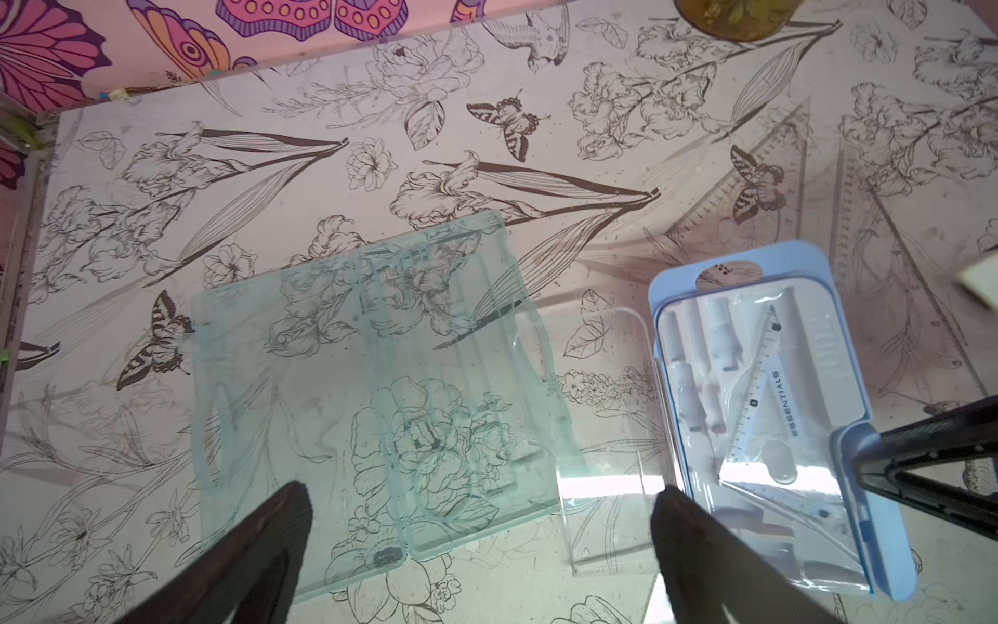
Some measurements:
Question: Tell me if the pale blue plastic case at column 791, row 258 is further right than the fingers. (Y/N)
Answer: Y

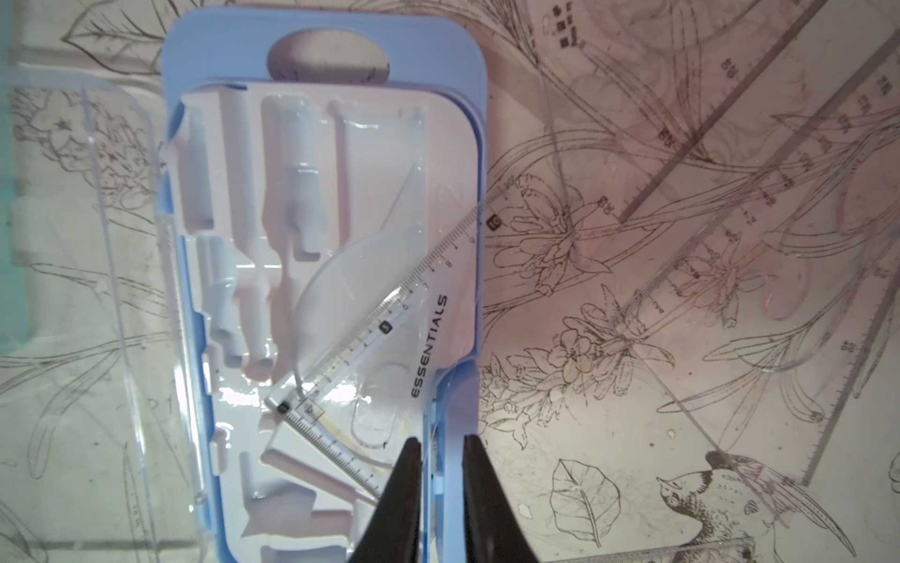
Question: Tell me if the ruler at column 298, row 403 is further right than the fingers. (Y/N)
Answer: N

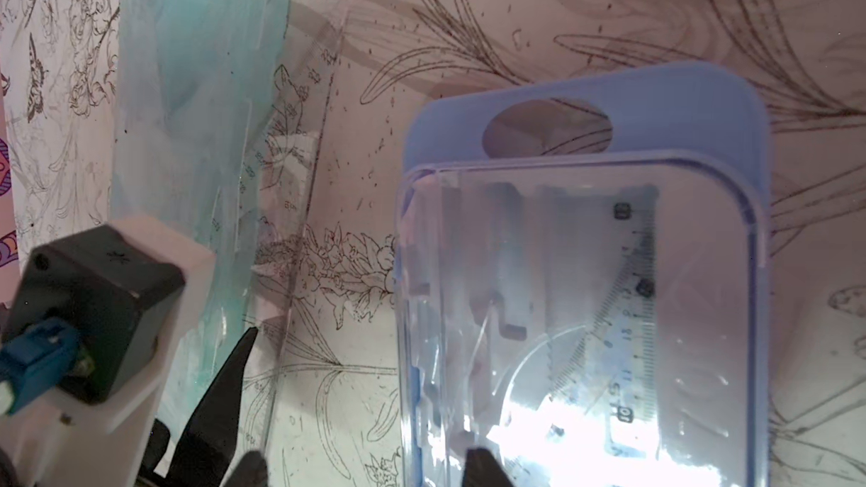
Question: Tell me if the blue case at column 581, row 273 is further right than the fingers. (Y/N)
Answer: Y

